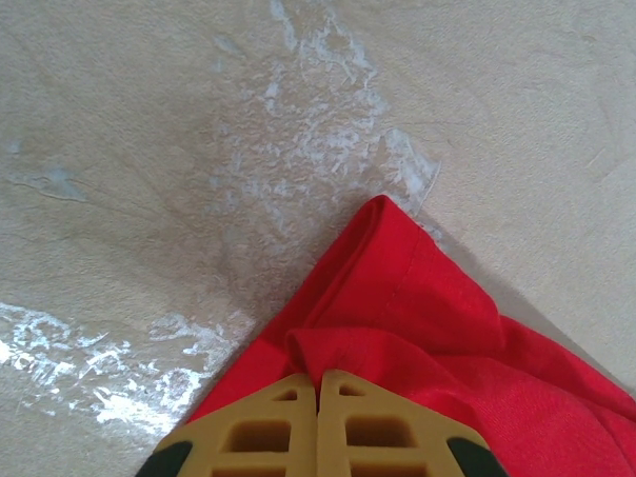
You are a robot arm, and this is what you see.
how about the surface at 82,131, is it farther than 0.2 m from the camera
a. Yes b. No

b. No

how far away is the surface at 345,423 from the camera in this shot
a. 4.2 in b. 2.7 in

b. 2.7 in

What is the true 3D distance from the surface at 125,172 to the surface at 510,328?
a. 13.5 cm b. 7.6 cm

a. 13.5 cm

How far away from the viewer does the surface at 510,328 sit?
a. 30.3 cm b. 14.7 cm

b. 14.7 cm

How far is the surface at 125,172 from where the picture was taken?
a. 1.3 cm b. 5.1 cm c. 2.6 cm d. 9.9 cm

d. 9.9 cm

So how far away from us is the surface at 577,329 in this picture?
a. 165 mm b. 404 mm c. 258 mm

a. 165 mm

